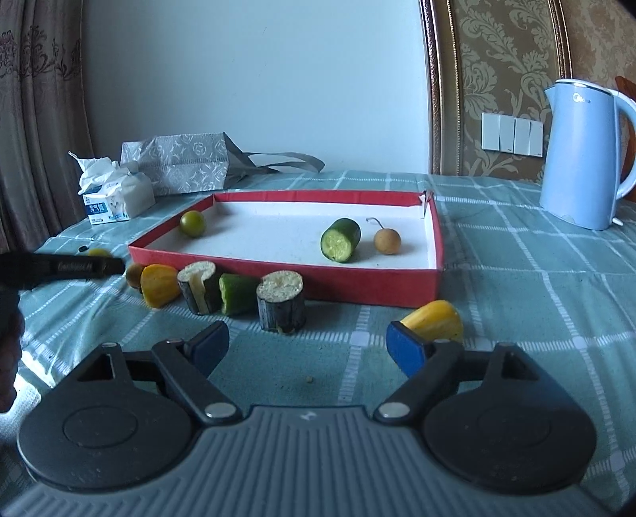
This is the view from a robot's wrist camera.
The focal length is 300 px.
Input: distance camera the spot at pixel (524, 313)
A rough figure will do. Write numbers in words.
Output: Nineteen centimetres
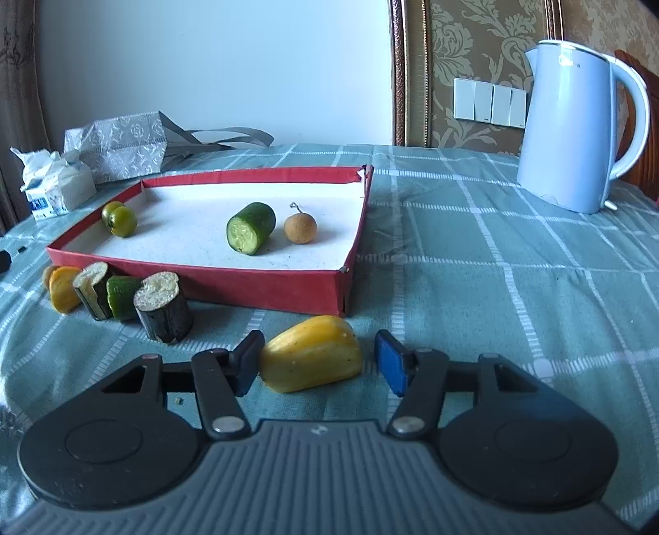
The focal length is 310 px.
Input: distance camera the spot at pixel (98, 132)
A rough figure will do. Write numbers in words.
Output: Forty-five centimetres
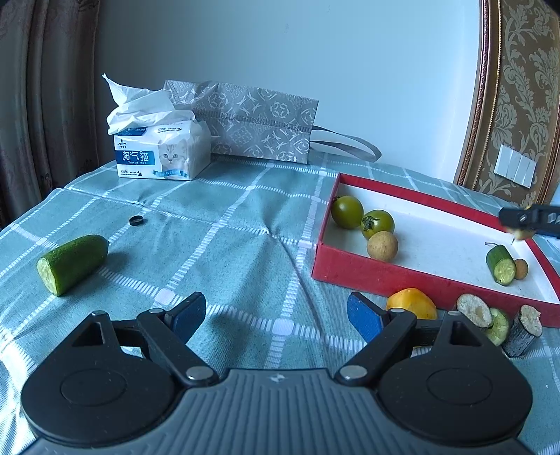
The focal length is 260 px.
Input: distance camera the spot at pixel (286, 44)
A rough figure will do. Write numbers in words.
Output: Fifty-eight centimetres
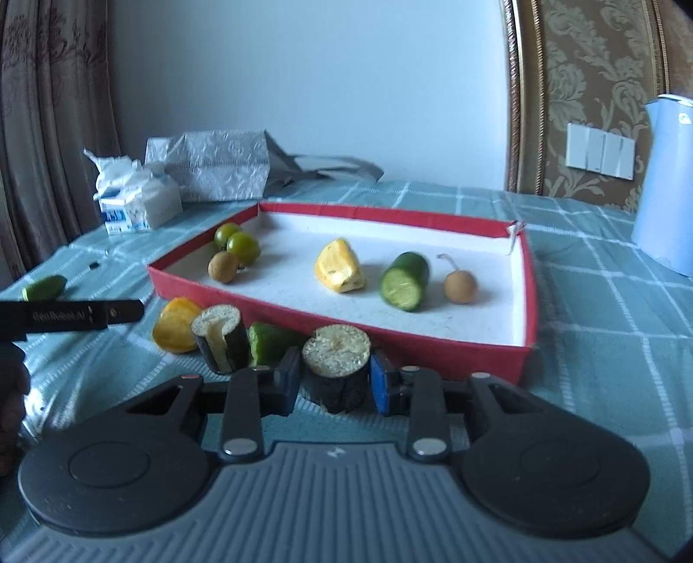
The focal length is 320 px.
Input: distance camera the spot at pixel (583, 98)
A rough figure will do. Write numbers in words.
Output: Forty-one centimetres
